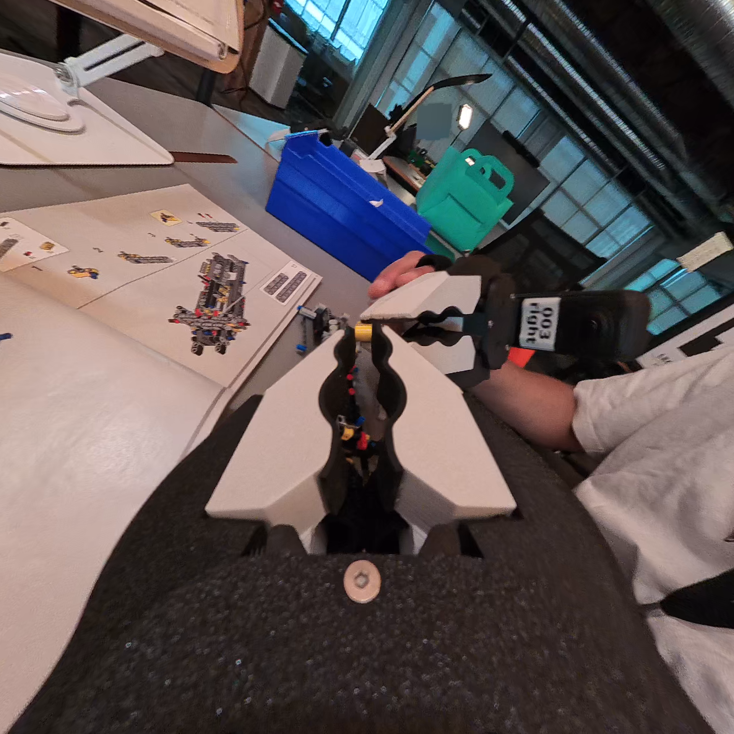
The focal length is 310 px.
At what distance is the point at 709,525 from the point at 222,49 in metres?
0.640

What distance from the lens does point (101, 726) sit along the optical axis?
37 mm

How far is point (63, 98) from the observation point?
330mm

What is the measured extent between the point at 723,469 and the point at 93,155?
659mm

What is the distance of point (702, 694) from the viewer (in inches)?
8.33

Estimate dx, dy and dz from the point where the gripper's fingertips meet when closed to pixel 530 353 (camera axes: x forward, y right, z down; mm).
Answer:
(768, 487, -27)

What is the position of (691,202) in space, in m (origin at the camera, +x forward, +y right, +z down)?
(4.543, 4.786, -2.428)

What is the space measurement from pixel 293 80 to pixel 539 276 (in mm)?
5132

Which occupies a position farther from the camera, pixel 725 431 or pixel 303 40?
pixel 303 40

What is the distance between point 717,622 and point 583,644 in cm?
33.1

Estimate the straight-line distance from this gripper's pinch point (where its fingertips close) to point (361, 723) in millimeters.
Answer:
129

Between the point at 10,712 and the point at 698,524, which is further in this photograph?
the point at 698,524

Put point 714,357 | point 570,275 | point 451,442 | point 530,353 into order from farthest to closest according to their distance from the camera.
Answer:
1. point 570,275
2. point 530,353
3. point 714,357
4. point 451,442

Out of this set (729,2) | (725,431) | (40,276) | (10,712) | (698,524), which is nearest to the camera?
(10,712)

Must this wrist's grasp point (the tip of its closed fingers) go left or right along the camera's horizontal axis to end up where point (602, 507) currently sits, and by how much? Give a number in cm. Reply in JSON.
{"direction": "right", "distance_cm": 25.0}

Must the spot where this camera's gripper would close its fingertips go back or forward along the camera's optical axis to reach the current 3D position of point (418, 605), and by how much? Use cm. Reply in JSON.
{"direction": "back", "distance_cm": 10.6}

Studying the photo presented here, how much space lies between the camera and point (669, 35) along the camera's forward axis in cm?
318.5

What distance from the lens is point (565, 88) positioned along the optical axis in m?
4.408

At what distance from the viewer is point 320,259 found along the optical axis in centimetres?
46.9

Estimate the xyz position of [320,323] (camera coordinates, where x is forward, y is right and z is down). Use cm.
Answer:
(32.8, -5.0, -4.6)

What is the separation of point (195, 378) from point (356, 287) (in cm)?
32.8

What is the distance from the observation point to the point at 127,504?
0.141m

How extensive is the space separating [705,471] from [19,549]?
18.54 inches

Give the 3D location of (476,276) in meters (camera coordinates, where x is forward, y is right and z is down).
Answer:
(0.205, 0.073, -0.060)

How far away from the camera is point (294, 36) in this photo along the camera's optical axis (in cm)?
466.2

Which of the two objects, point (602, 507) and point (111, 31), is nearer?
point (602, 507)

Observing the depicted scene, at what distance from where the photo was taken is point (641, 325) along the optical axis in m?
0.185
